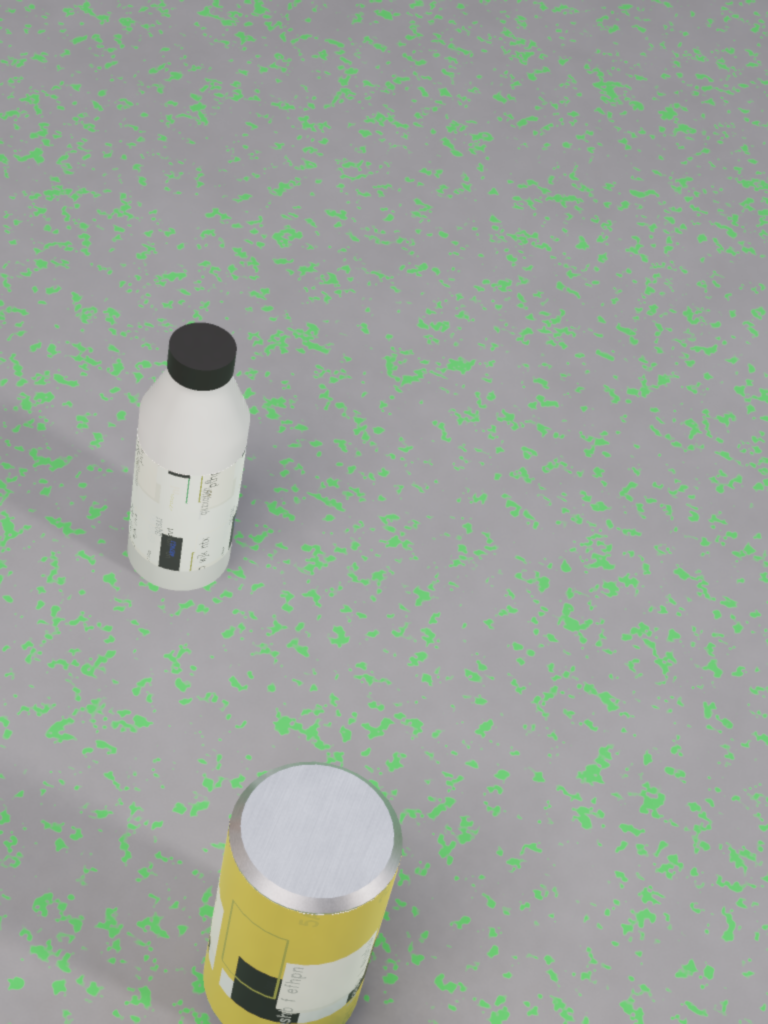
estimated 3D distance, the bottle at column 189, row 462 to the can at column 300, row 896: 0.241 m.
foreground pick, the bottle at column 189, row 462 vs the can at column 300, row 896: The can.
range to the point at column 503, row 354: 1.102 m.
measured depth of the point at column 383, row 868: 0.733 m.
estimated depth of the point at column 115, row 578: 0.957 m.
